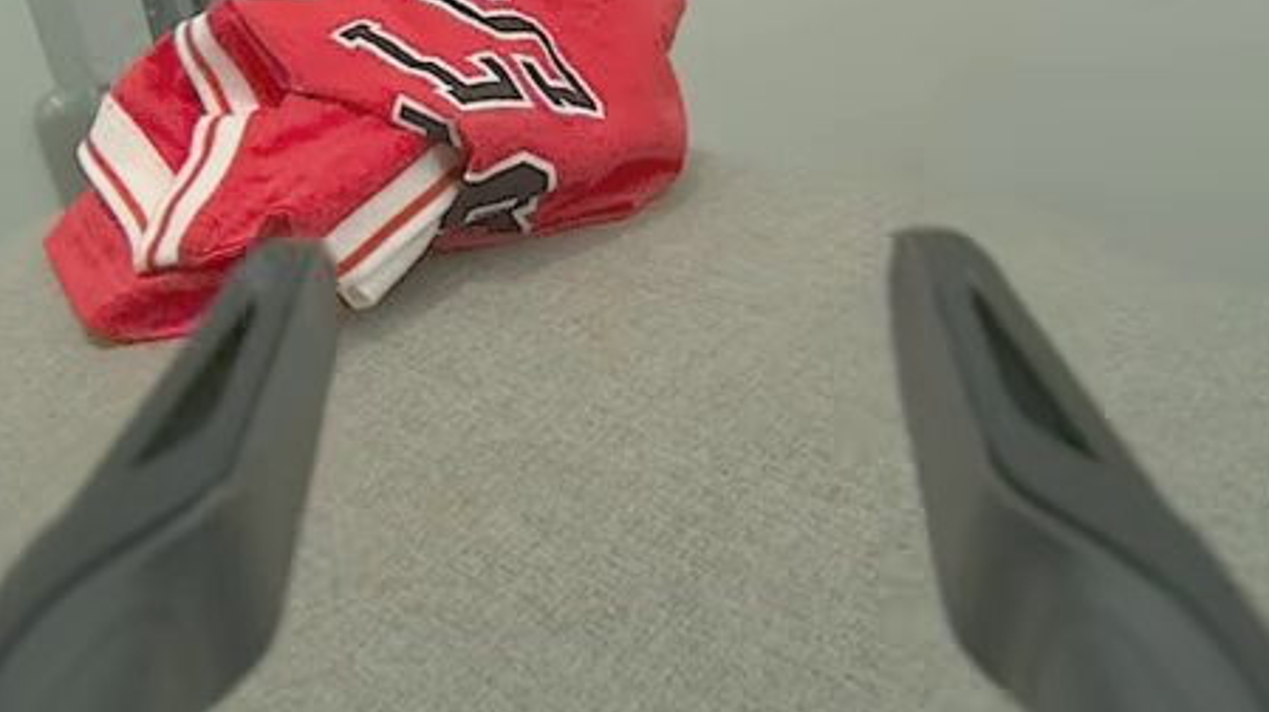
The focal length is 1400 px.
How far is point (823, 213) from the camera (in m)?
0.44
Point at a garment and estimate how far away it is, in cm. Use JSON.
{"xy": [380, 125], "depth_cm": 40.5}
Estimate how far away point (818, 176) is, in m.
0.47
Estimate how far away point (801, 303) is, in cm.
38.9
